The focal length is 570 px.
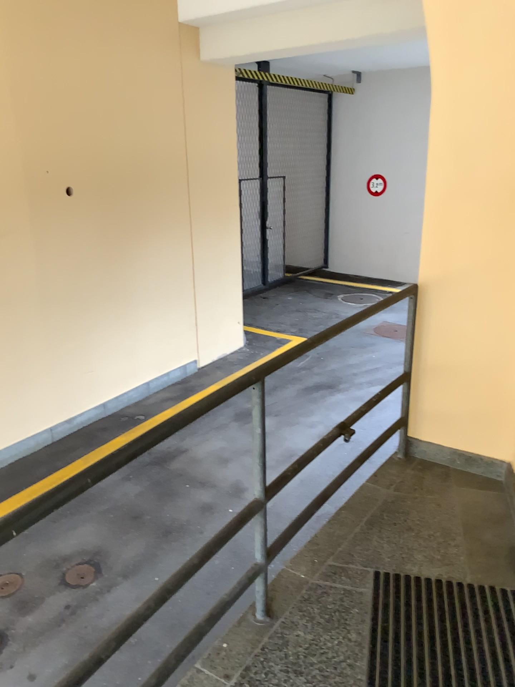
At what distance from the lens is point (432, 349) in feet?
9.41

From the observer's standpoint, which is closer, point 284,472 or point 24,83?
point 284,472

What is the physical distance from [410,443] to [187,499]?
72.7 inches

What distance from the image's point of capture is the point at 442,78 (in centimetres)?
250

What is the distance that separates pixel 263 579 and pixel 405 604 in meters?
0.52

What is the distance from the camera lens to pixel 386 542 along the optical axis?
7.75 feet

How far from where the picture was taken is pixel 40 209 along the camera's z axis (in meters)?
4.82

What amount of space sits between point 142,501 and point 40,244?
2.35m

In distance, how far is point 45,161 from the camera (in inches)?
189

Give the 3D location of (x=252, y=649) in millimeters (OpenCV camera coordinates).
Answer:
(-14, 1020, 1849)

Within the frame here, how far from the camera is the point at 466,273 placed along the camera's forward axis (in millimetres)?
2674

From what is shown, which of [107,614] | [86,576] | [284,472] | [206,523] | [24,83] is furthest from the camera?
[24,83]

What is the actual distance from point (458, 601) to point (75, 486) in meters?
1.56

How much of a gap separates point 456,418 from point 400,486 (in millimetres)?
464

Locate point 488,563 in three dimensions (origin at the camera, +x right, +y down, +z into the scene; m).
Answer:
(0.91, 0.89, 2.23)

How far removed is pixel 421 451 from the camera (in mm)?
3076

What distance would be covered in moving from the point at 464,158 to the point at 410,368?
3.46 ft

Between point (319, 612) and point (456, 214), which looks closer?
point (319, 612)

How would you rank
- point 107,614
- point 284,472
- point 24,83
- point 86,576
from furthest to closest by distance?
point 24,83, point 86,576, point 107,614, point 284,472

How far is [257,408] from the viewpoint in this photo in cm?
183

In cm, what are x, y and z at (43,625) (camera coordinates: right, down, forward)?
(-117, 159, 312)

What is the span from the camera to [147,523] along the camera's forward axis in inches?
156
